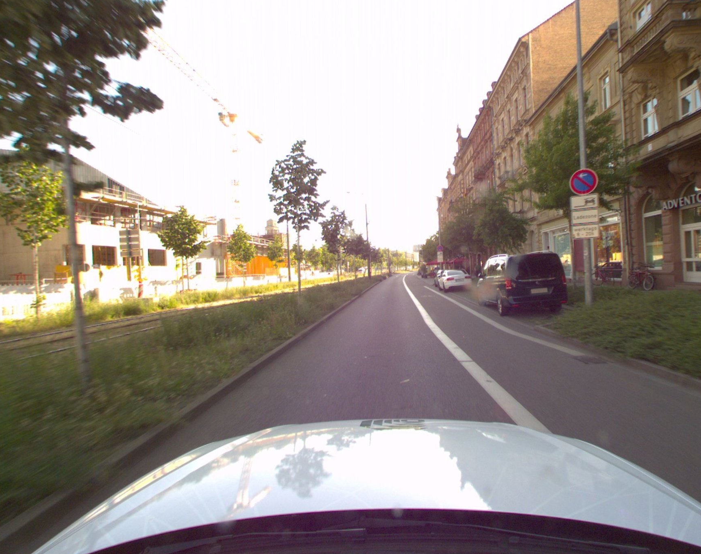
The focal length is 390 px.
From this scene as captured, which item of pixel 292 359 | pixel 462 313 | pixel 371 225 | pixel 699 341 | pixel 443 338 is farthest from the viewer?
pixel 371 225

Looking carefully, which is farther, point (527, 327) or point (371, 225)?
point (371, 225)

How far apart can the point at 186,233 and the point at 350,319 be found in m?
17.5

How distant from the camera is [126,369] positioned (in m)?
5.46

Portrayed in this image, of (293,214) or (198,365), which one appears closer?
(198,365)

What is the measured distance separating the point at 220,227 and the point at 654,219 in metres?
63.1

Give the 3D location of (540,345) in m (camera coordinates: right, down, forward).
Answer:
(3.64, 1.28, 7.20)

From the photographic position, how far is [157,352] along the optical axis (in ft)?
22.4

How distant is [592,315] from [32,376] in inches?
336

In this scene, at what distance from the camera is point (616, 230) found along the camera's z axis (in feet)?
61.6

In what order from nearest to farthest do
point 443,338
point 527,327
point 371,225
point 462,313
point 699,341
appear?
point 699,341
point 443,338
point 527,327
point 462,313
point 371,225

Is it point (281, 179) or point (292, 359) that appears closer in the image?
point (292, 359)

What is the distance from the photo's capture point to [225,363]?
6028 millimetres

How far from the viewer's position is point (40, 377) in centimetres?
407

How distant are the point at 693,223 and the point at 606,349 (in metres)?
11.8

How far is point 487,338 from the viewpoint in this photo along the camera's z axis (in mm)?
8085

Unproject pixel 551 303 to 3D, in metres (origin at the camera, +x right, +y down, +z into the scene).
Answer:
(6.45, 0.83, 12.01)

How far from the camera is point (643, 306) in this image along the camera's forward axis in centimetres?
696

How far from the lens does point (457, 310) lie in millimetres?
13481

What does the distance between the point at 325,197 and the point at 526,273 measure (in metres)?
7.58

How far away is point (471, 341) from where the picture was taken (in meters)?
7.82

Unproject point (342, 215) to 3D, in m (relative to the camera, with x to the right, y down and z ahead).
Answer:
(-0.32, -3.66, 23.91)

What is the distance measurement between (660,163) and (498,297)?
29.6 feet
